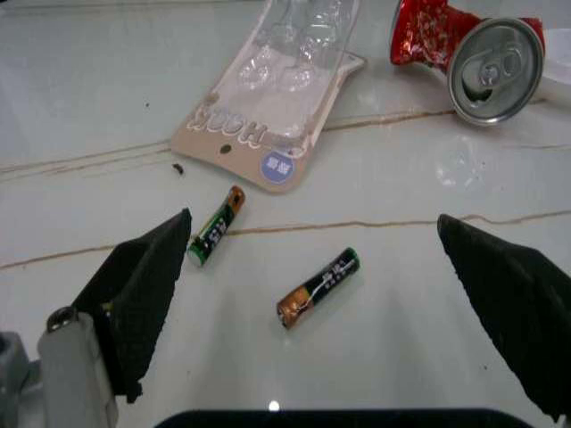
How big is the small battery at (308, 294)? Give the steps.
Actual size ≈ 4.1 cm
Edge pixels: (280, 318), (356, 253)
Size in the image = √((356 − 280)² + (318 − 253)²) = 100 px
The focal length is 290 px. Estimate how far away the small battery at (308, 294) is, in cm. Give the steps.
Depth = focal length × actual size / size in the image = 290 × 4.1 / 100 = 11.9 cm
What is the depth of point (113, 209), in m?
0.166
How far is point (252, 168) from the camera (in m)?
0.175
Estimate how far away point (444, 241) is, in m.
0.114
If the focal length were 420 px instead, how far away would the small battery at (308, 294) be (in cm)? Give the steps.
Depth = focal length × actual size / size in the image = 420 × 4.1 / 100 = 17.2 cm
